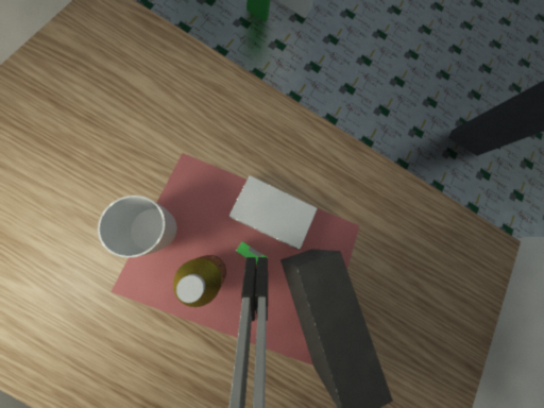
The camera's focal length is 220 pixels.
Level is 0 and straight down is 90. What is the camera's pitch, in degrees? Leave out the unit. 77
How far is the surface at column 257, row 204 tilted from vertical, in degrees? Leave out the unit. 90
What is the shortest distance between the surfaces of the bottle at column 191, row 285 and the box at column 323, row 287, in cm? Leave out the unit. 10.2
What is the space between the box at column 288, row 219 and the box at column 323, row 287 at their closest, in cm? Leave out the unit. 0.9
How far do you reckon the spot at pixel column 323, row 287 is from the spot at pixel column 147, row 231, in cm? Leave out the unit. 31.8
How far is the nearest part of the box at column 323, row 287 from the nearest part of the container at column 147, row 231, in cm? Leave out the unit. 19.5
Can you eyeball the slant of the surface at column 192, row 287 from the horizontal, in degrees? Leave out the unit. 0
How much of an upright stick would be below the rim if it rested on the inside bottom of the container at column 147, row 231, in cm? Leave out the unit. 8.0
